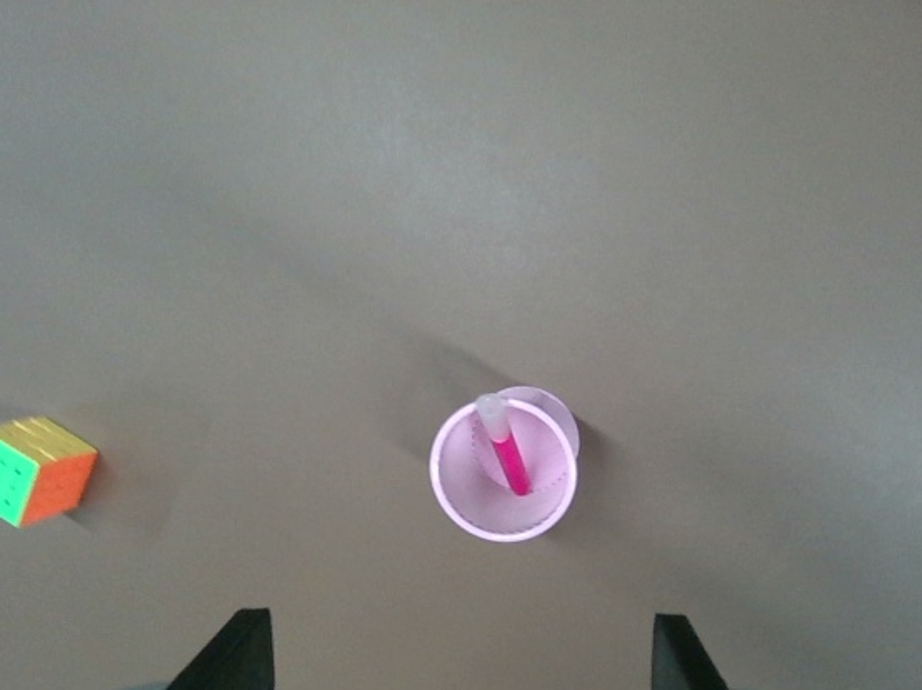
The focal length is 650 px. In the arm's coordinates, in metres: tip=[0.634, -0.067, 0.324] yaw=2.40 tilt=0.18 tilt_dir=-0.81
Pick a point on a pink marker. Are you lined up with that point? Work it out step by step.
Pink marker: at (492, 415)
Going straight down, the gripper lands at: (567, 459)
Gap right in the picture ≈ -0.034 m
Gap up in the picture ≈ 0.041 m
Picture right, in the arm's axes = (cos(yaw), sin(yaw)) = (cos(2.40), sin(2.40)) = (-0.737, 0.675)
Picture up, in the arm's axes = (-sin(yaw), cos(yaw)) = (-0.675, -0.737)
Move = gap right · picture right + gap up · picture up = -0.034 · (-0.737, 0.675) + 0.041 · (-0.675, -0.737) = (-0.003, -0.053) m
New position = tip + move = (0.634, -0.067) + (-0.003, -0.053) = (0.631, -0.120) m
Length of the move = √((-0.003)² + (-0.053)²) = 0.053 m
Lined up (within 0.02 m)? 0.053 ≥ 0.02, so no
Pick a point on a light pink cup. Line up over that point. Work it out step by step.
Light pink cup: at (474, 495)
Going straight down, the gripper lands at: (567, 459)
Gap right in the picture ≈ -0.060 m
Gap up in the picture ≈ -0.020 m
Picture right, in the arm's axes = (cos(yaw), sin(yaw)) = (cos(2.40), sin(2.40)) = (-0.737, 0.675)
Picture up, in the arm's axes = (-sin(yaw), cos(yaw)) = (-0.675, -0.737)
Move = gap right · picture right + gap up · picture up = -0.060 · (-0.737, 0.675) + (-0.020) · (-0.675, -0.737) = (0.058, -0.026) m
New position = tip + move = (0.634, -0.067) + (0.058, -0.026) = (0.692, -0.093) m
Length of the move = √(0.058² + (-0.026)²) = 0.064 m
Lined up to begin with (within 0.02 m)? 0.064 ≥ 0.02, so no
